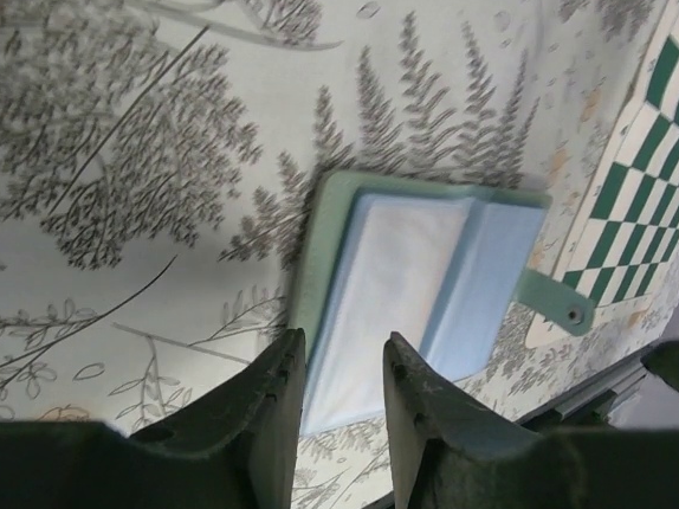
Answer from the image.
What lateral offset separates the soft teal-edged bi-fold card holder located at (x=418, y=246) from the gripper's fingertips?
Something like 2.8 centimetres right.
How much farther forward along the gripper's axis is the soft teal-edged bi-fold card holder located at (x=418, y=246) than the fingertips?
It's 4.9 centimetres.
